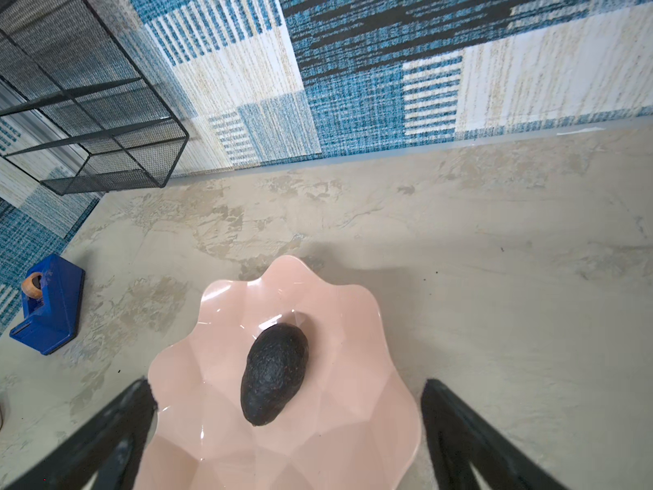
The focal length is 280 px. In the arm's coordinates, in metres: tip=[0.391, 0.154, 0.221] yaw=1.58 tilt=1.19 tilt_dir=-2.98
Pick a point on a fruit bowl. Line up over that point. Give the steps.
Fruit bowl: pixel (341, 439)
Spot straight below the gripper: (362, 448)
Gap right in the picture ≈ -0.019 m
Gap up in the picture ≈ 0.008 m
Picture right, in the arm's axes = (cos(yaw), sin(yaw)) = (cos(1.58), sin(1.58)) = (-0.009, 1.000)
Picture up, in the arm's axes = (-sin(yaw), cos(yaw)) = (-1.000, -0.009)
Move = gap right × picture right + gap up × picture up = -0.019 × (-0.009, 1.000) + 0.008 × (-1.000, -0.009) = (-0.008, -0.019) m
Goal = tip + move = (0.391, 0.154) + (-0.008, -0.019) = (0.383, 0.135) m
Distance to move = √((-0.008)² + (-0.019)²) = 0.021 m
Already lined up (within 0.02 m)? 0.021 ≥ 0.02, so no
